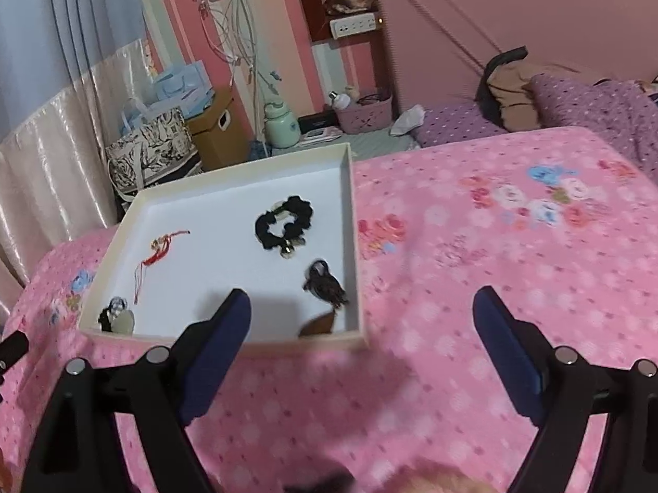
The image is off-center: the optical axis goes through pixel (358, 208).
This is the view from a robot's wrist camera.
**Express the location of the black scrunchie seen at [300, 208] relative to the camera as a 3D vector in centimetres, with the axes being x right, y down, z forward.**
(-6.3, 0.8, 33.7)

